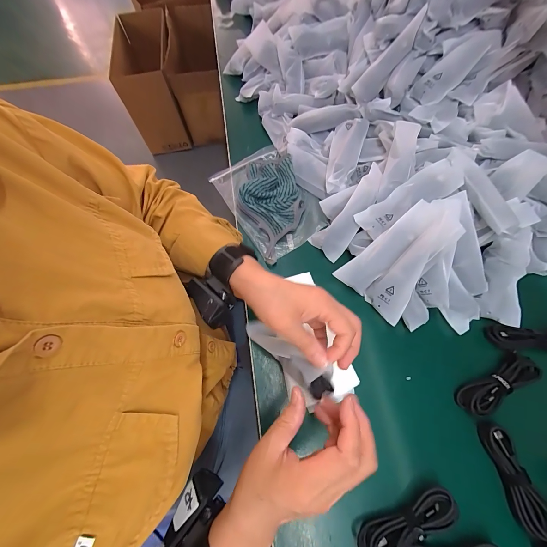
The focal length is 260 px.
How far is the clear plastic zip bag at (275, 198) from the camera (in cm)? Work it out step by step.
Edges: (243, 159), (302, 244)
Actual size ≈ 18.2 cm
Apparent size = √((302 - 243)² + (244 - 159)²) = 103 px
Depth = focal length × actual size / apparent size = 260 × 18.2 / 103 = 45.9 cm
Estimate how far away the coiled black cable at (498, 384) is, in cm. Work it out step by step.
Edges: (463, 409), (531, 359)
Actual size ≈ 10.9 cm
Apparent size = √((531 - 463)² + (409 - 359)²) = 84 px
Depth = focal length × actual size / apparent size = 260 × 10.9 / 84 = 33.7 cm
